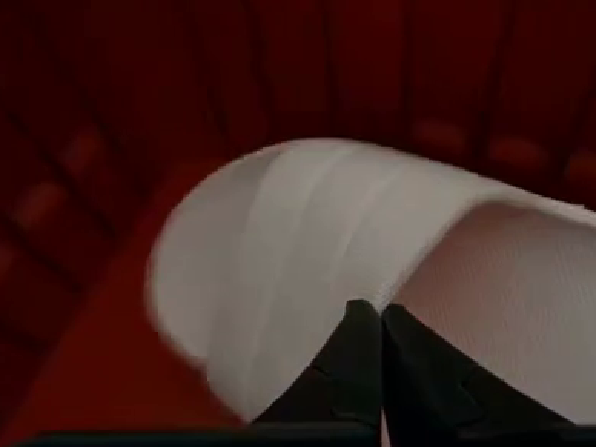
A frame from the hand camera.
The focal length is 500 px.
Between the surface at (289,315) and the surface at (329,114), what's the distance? 11.5 centimetres
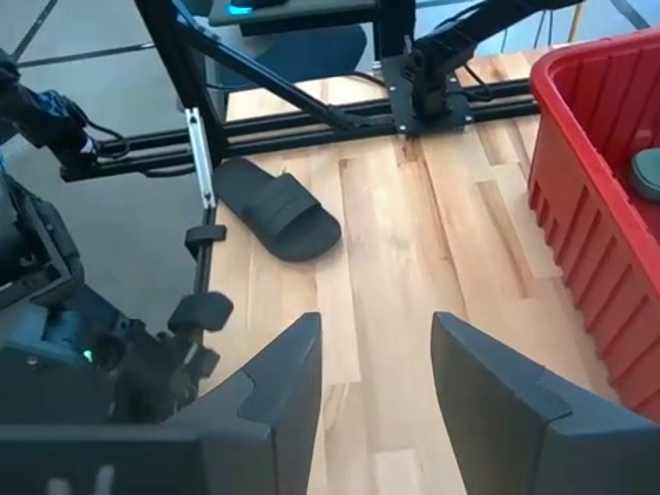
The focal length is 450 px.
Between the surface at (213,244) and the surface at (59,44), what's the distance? 333.3 centimetres
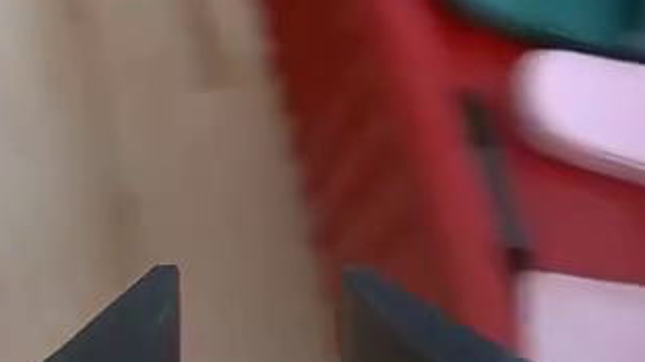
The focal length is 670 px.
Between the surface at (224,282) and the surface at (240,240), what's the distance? 2.9 centimetres
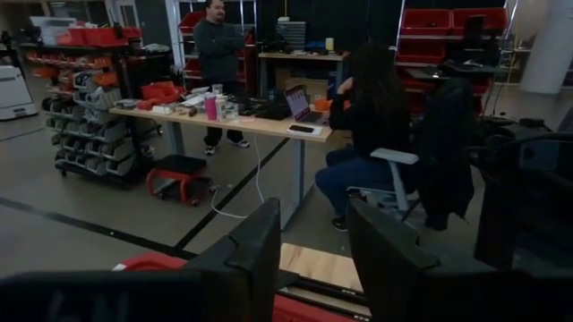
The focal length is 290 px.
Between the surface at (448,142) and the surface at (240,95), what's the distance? 159.6 centimetres
